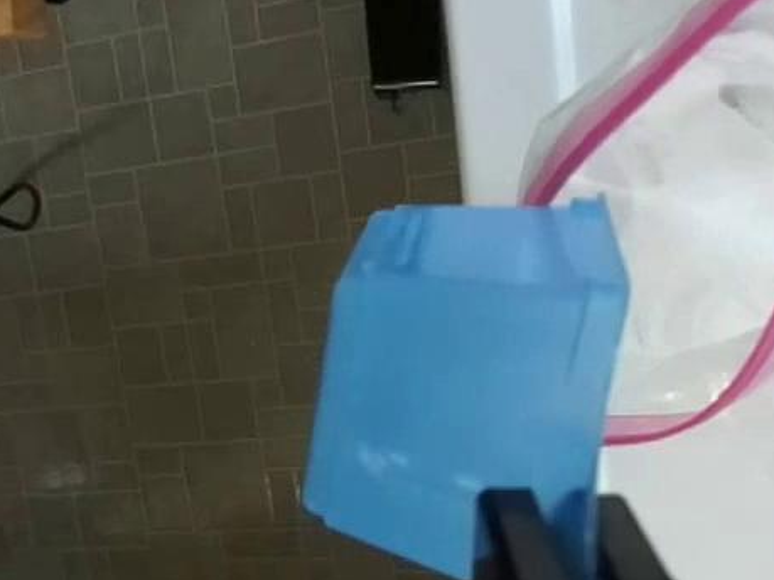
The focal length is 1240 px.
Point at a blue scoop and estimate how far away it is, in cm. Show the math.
Pixel: (476, 354)
Edges: (439, 574), (493, 207)
Size in pixels = √((493 − 439)² + (574 − 207)²) = 371 px
Real size ≈ 5.2 cm
Distance from the camera = focal length × real size / size in pixels = 1240 × 5.2 / 371 = 17.4 cm
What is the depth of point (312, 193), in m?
1.384
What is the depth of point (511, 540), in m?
0.151
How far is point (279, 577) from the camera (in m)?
1.524
